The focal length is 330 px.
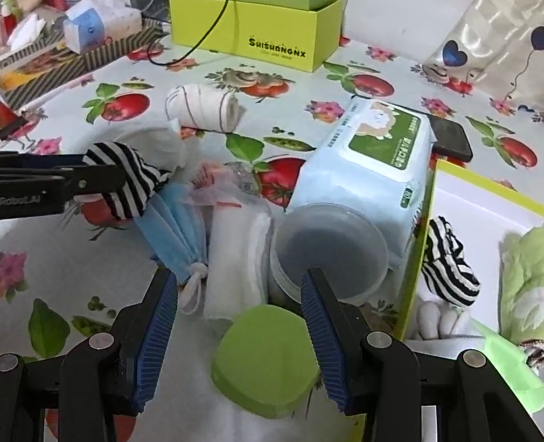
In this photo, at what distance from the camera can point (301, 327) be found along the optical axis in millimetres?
157

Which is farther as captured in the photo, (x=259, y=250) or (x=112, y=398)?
(x=259, y=250)

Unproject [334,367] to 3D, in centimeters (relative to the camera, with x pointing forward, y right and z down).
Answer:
(8.0, 1.7, 3.9)

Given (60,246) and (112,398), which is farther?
(60,246)

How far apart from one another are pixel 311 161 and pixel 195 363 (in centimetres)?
16.2

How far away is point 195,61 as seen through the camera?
1.526 feet

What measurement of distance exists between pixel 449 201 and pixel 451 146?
9.3cm

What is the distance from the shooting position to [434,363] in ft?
0.253

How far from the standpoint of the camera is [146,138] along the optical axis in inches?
9.95

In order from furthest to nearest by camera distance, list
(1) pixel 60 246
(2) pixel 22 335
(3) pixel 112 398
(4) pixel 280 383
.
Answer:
1. (1) pixel 60 246
2. (2) pixel 22 335
3. (4) pixel 280 383
4. (3) pixel 112 398

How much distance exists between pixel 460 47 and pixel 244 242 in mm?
487

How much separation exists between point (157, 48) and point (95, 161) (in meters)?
0.395

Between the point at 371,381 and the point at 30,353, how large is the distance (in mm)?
230

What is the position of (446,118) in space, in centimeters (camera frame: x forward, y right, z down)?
(40.7, 25.1, -13.7)

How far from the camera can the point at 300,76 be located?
1.454ft

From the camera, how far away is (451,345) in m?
0.165

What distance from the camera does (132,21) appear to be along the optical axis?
0.508 meters

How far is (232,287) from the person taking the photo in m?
0.205

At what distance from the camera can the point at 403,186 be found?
223mm

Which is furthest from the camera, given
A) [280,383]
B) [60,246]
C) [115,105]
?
[115,105]

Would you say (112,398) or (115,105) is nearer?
(112,398)

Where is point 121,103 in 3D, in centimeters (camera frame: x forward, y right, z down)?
(38.3, -19.6, -15.3)

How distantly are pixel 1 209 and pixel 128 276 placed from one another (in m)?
0.116
